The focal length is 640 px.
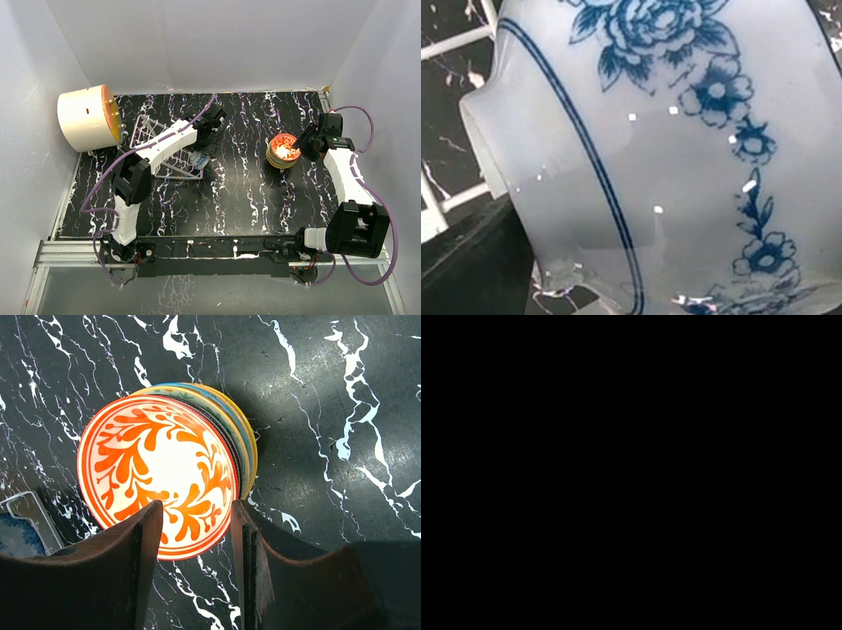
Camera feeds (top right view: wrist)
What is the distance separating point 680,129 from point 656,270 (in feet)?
0.087

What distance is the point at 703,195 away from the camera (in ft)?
0.343

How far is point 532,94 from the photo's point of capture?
114mm

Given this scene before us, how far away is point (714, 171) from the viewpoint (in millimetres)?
103

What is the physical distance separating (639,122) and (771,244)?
0.102ft

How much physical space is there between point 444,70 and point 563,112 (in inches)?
5.94

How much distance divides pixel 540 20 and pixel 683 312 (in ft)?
0.194

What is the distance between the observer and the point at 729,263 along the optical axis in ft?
0.361

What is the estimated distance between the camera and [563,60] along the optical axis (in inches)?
4.33

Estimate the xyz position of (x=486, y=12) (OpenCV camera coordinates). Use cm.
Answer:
(-5.0, -5.1, 22.9)

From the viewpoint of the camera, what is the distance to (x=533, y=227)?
122 mm

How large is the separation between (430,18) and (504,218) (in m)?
0.136

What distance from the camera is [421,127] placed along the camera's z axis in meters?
0.262

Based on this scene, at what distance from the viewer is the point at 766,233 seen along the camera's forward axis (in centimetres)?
10.7

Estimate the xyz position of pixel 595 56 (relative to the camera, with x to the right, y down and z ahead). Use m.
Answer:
(-0.006, -0.017, 0.107)

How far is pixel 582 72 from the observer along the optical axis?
0.352ft

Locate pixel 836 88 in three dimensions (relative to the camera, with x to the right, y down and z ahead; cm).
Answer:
(3.4, -1.2, 10.4)
